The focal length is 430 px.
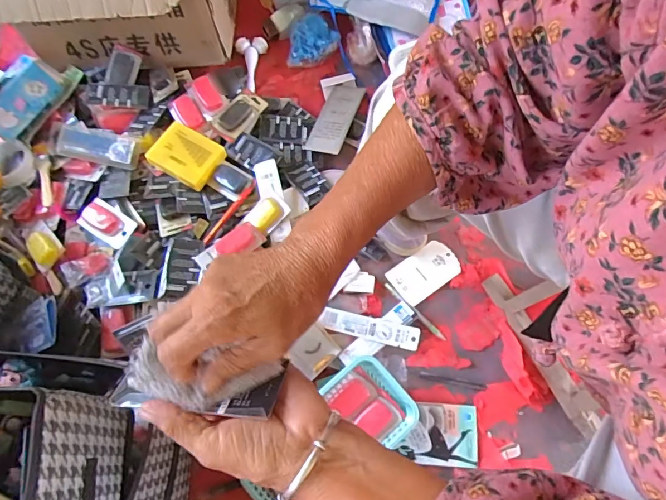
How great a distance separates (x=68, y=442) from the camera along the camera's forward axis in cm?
42.8

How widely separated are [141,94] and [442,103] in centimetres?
73.5

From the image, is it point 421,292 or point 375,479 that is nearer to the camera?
point 375,479

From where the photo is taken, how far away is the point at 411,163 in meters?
0.290

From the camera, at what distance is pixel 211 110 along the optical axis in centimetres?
80.8

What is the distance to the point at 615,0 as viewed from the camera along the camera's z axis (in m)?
0.194

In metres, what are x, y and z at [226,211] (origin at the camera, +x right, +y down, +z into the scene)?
(-0.187, -0.067, 0.753)

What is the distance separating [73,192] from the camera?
0.790 m

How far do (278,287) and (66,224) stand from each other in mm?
674

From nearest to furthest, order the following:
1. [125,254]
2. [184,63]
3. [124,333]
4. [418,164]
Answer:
[418,164]
[124,333]
[125,254]
[184,63]

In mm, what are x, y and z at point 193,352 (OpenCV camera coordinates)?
(-83, 61, 255)

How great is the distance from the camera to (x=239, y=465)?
254 mm

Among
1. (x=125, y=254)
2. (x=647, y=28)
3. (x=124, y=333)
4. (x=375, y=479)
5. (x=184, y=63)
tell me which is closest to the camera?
(x=647, y=28)

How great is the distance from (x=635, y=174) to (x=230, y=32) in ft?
2.792

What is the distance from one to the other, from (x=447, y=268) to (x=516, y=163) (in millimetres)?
492

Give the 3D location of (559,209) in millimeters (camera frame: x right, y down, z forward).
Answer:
(158, -28, 300)

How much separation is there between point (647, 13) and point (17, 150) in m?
0.977

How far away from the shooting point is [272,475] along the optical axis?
10.01 inches

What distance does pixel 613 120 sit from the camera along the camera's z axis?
0.210m

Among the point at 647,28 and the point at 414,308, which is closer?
the point at 647,28

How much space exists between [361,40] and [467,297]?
0.561m

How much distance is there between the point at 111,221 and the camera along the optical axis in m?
0.753

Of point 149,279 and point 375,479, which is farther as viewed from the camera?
point 149,279
